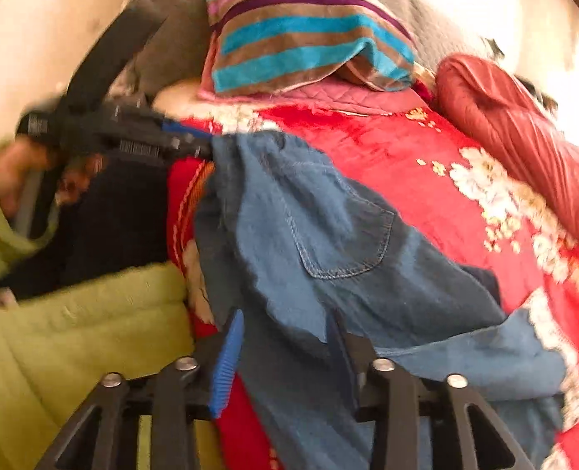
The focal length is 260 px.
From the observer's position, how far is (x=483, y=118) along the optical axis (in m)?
0.527

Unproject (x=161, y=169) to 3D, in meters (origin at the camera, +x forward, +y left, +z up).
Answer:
(0.291, 0.163, 0.086)

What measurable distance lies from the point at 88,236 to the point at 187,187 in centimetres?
12.2

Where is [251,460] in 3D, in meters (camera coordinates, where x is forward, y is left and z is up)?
(0.110, 0.023, -0.138)

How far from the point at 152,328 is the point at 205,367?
10.4 cm

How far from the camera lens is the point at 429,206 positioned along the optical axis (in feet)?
0.957

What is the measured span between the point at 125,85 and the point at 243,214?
80.8 cm

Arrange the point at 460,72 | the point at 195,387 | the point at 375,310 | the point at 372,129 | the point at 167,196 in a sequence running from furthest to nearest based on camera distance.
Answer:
the point at 460,72 → the point at 372,129 → the point at 167,196 → the point at 375,310 → the point at 195,387

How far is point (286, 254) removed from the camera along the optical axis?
16.3 centimetres

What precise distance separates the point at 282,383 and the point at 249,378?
0.020 metres

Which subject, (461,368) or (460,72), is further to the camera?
(460,72)

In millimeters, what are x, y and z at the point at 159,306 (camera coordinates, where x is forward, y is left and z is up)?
(162, 93, -50)

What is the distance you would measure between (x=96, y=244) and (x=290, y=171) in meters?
0.195

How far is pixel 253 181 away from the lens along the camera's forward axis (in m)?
0.173

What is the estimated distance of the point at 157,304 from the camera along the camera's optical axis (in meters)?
0.160

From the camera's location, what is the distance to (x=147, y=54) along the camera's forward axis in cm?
51.0

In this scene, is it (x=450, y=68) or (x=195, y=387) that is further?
(x=450, y=68)

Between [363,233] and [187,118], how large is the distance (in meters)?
0.377

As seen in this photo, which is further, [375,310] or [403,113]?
[403,113]

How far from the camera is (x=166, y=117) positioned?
0.209 m

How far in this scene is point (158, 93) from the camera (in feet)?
1.872

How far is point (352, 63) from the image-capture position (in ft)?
1.627

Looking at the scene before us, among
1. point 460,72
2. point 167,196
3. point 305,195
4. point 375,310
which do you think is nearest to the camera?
point 375,310
